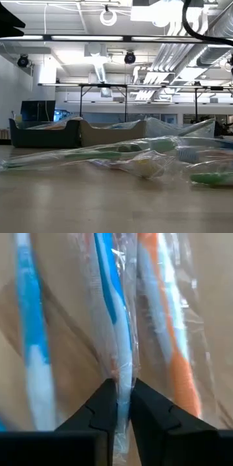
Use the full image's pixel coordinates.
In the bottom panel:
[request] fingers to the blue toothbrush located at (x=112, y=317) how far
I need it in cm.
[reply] 4 cm
